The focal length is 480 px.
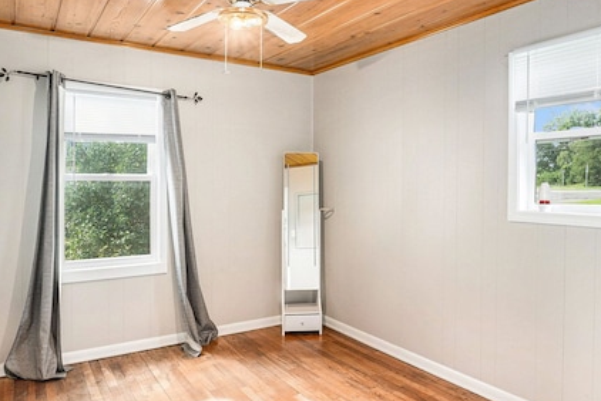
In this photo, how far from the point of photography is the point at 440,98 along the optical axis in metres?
3.32

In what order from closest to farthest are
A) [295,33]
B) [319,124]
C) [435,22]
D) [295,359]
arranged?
[295,33] < [435,22] < [295,359] < [319,124]

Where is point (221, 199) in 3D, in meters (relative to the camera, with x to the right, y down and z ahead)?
(-0.69, -0.01, 4.29)

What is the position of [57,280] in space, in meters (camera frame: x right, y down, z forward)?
(-1.72, 0.56, 3.51)

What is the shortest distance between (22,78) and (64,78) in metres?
0.27

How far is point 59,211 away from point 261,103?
192 centimetres

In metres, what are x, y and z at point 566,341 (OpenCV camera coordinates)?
(1.45, 0.77, 2.64)

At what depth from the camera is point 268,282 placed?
4572 mm

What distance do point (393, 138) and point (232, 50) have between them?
5.04 feet

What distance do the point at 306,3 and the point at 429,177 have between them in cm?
148

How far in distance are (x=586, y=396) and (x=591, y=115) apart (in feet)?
4.88

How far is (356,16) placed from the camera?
3092mm

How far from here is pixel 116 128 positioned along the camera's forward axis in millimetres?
3899

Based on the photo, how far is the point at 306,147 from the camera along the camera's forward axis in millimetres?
4716

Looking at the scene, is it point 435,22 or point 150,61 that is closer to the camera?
point 435,22

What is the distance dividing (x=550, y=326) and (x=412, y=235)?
1140 millimetres

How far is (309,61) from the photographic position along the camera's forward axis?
14.3 ft

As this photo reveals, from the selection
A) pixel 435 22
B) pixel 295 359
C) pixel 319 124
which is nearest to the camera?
pixel 435 22

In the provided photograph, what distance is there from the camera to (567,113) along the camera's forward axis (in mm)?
2634

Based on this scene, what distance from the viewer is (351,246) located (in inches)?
167

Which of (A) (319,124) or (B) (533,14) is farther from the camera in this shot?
(A) (319,124)

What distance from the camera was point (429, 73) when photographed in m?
3.40
